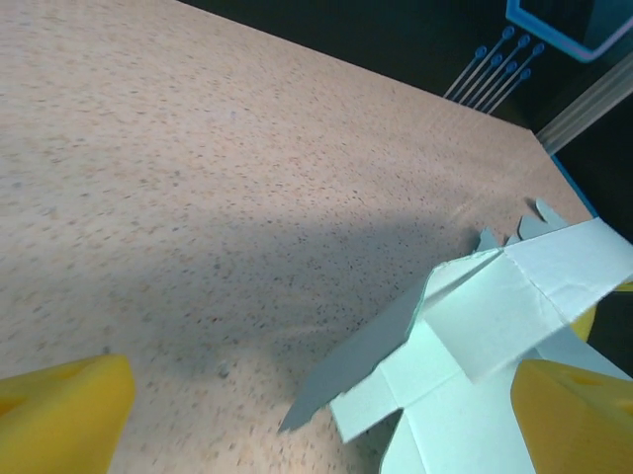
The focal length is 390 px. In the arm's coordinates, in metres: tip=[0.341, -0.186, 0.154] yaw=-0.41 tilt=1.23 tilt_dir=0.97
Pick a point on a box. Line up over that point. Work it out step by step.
Box: at (495, 326)
Spot straight below the gripper: (188, 468)
Error right in the picture ~ 0.086 m
Error up in the picture ~ 0.040 m
Picture right, in the arm's axes = (cos(yaw), sin(yaw)) = (cos(-0.41), sin(-0.41)) = (0.917, -0.399)
Picture up, in the arm's axes = (-sin(yaw), cos(yaw)) = (0.399, 0.917)
Move = error right * picture right + error up * picture up = 0.086 * (0.917, -0.399) + 0.040 * (0.399, 0.917) = (0.095, 0.002) m
New position = tip + move = (0.341, -0.186) + (0.095, 0.002) = (0.436, -0.184) m
Distance to move = sqrt(0.095**2 + 0.002**2) = 0.095 m
Already lined up (within 0.02 m)? 0.095 >= 0.02, so no
